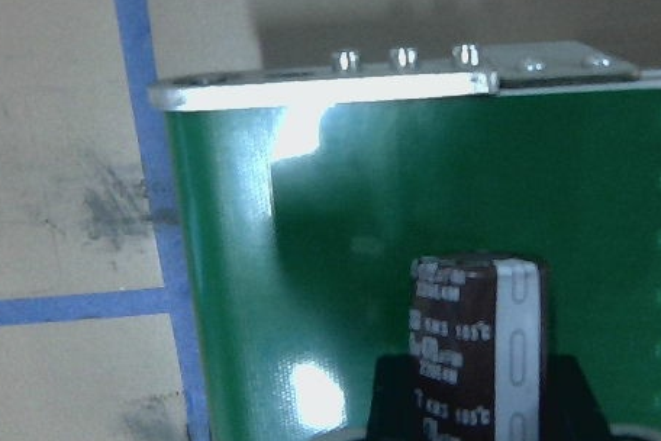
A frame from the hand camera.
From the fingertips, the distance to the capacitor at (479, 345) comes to 39 millimetres.
